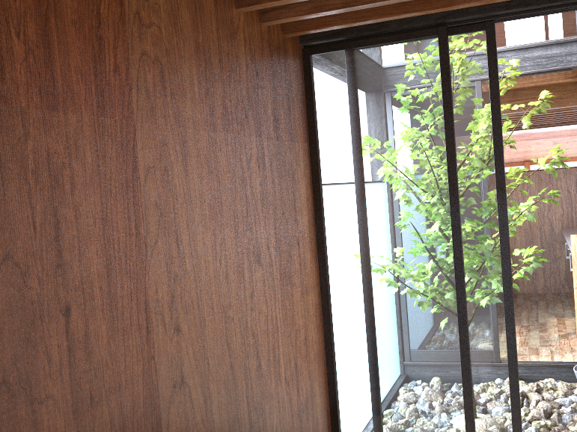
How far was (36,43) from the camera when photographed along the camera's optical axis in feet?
5.41

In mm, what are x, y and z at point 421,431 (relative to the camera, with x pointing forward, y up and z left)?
(3493, -1139, -702)

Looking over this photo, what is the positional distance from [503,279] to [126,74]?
2.19m

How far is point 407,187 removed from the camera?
3442 millimetres

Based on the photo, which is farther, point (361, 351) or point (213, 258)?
point (361, 351)

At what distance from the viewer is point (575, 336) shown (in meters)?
6.00

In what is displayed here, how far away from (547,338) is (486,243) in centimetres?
313

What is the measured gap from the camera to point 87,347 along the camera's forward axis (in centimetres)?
176

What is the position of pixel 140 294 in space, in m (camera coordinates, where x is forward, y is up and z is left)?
(2.00, -0.24, 0.45)

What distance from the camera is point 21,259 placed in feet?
5.10

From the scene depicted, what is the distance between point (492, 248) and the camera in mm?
3359

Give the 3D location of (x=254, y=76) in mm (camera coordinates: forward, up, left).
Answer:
(2948, 619, 150)

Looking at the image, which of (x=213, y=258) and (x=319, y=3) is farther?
(x=319, y=3)

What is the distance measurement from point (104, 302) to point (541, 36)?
173 inches

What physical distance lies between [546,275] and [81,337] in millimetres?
7575

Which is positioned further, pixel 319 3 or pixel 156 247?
pixel 319 3

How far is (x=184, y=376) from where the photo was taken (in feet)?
7.27

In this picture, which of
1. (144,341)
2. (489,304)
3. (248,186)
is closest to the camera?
(144,341)

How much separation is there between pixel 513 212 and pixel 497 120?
1.08 metres

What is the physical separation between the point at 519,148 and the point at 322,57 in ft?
18.2

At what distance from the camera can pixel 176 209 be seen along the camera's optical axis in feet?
7.35

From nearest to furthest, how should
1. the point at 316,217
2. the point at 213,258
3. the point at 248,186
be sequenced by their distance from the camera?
the point at 213,258, the point at 248,186, the point at 316,217

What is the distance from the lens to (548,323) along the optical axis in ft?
21.7
